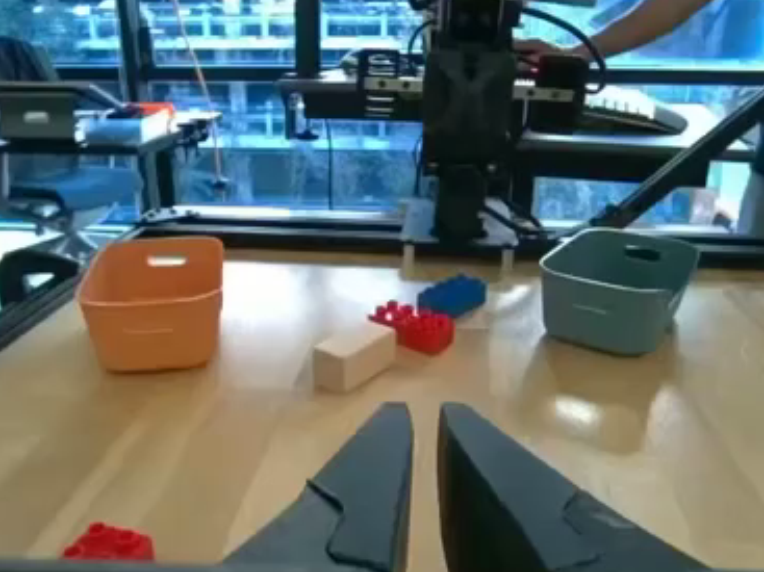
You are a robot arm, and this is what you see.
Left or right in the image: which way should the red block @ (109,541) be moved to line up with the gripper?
Right.
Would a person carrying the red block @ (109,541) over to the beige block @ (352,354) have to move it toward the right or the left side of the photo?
Right.
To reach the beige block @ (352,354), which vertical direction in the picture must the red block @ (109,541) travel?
Up.
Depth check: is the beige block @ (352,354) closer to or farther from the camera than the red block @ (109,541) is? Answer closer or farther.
Farther.
